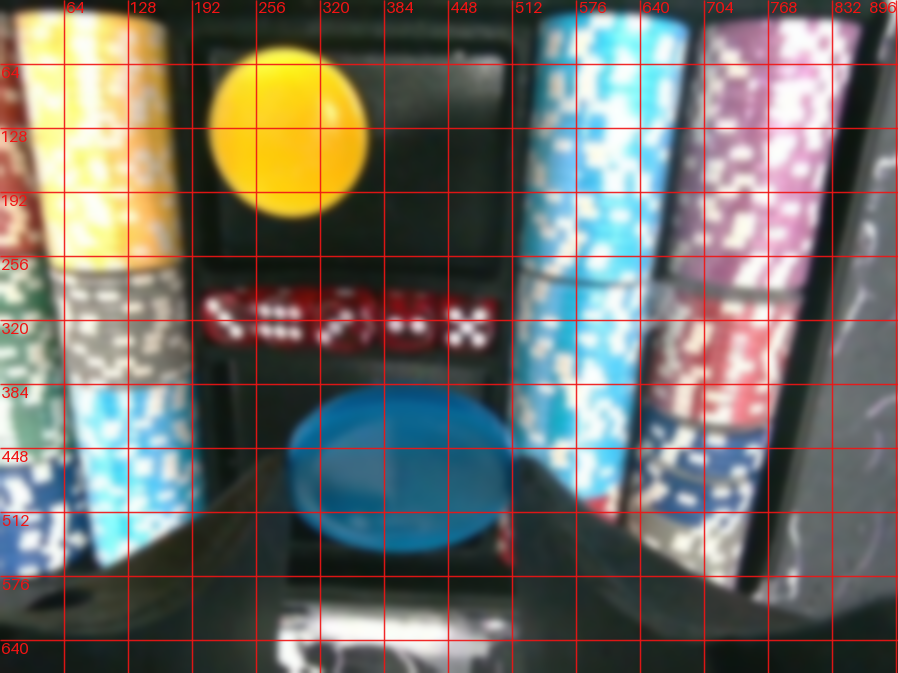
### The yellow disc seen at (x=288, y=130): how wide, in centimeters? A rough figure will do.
About 5 cm.

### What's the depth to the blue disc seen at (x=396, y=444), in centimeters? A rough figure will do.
About 14 cm.

